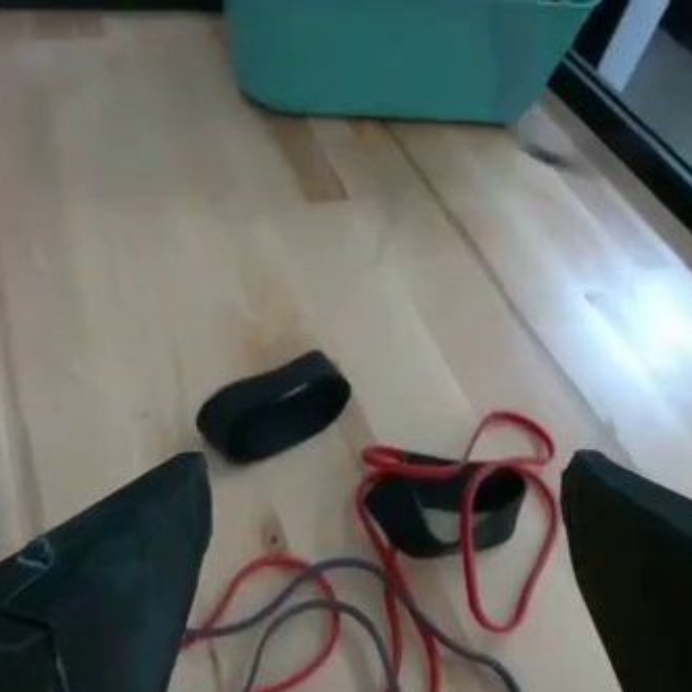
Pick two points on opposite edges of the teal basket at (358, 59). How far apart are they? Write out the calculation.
Real size ~ 17.7 cm
Edge pixels: (233, 61), (559, 61)
Size in pixels = 559 - 233 = 326 px
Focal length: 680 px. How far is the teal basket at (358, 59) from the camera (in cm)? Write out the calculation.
Depth = focal length * real size / size in pixels = 680 * 17.7 / 326 = 36.9 cm
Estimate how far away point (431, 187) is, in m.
0.357
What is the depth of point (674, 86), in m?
2.440
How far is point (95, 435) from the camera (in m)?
0.231
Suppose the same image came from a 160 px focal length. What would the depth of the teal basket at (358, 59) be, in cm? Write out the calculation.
Depth = focal length * real size / size in pixels = 160 * 17.7 / 326 = 8.7 cm
